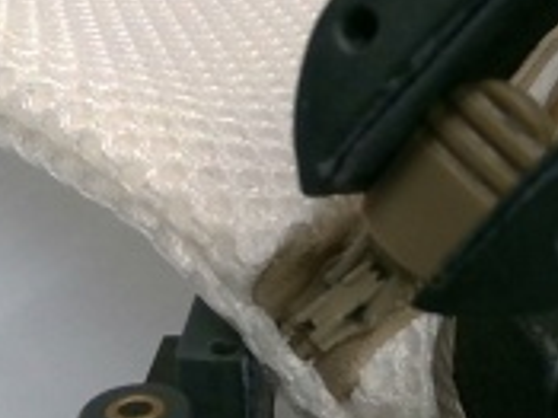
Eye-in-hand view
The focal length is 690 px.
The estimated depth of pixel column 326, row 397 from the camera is 3 in.
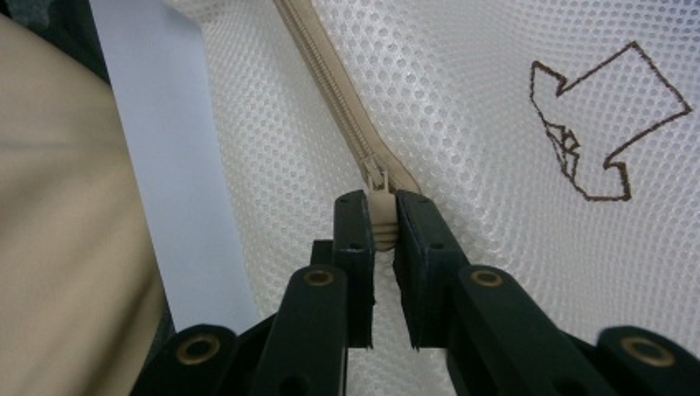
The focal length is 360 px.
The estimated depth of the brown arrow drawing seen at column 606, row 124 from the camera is 6 in.
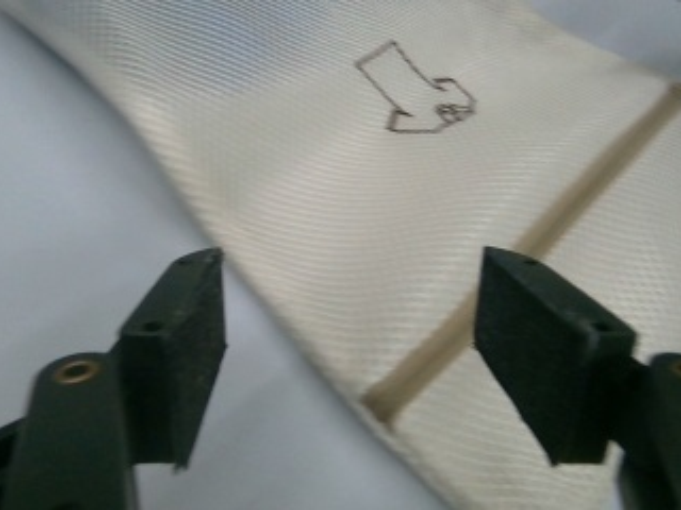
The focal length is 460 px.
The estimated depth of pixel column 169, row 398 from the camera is 3 in.
